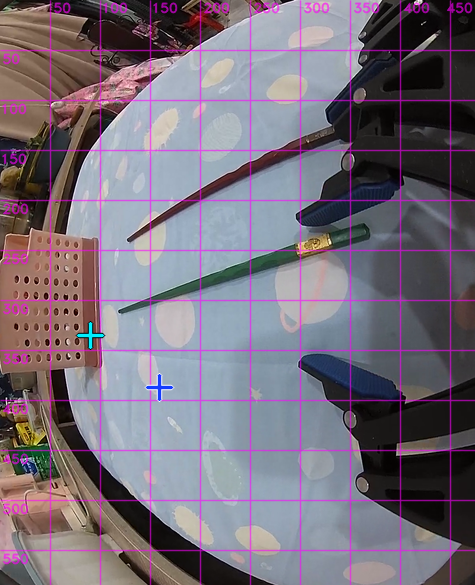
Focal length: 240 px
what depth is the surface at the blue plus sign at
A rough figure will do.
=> 0.20 m
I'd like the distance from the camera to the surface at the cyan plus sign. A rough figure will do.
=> 0.28 m
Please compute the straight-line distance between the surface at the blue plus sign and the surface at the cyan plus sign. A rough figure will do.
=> 0.15 m
